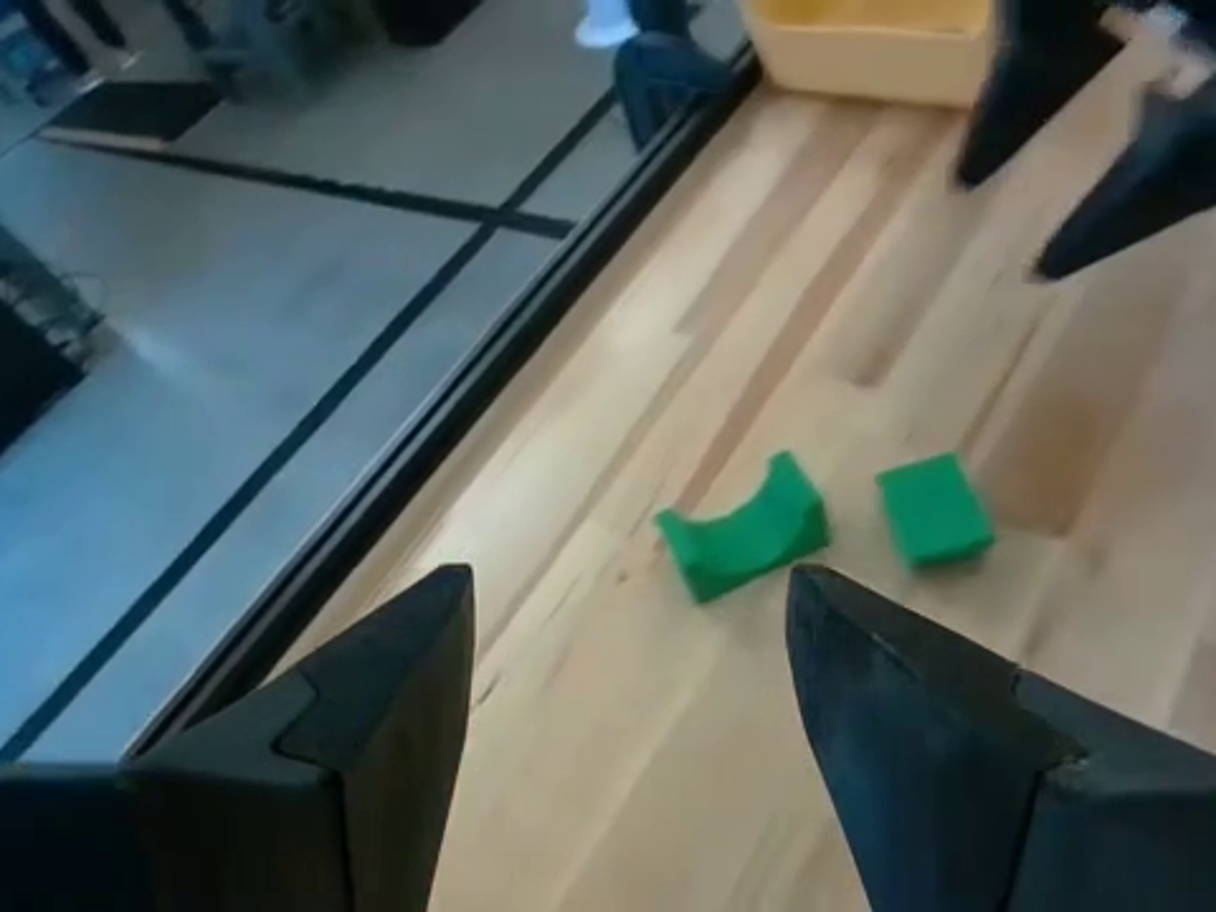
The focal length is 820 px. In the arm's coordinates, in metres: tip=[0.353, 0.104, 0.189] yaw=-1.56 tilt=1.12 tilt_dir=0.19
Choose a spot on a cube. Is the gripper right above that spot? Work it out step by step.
Cube: pixel (933, 507)
Going straight down, the gripper lands: below the image
Offset right in the image ≈ 0.065 m
Offset up in the image ≈ 0.128 m
Image right, in the arm's axes = (cos(yaw), sin(yaw)) = (cos(-1.56), sin(-1.56)) = (0.011, -1.000)
Image up, in the arm's axes = (-sin(yaw), cos(yaw)) = (1.000, 0.011)
Move = offset right × image right + offset up × image up = 0.065 × (0.011, -1.000) + 0.128 × (1.000, 0.011) = (0.129, -0.064) m
Target = tip + move = (0.353, 0.104) + (0.129, -0.064) = (0.482, 0.040) m
Length of the move = √(0.129² + (-0.064)²) = 0.144 m
Lined up (within 0.02 m)? 0.144 ≥ 0.02, so no
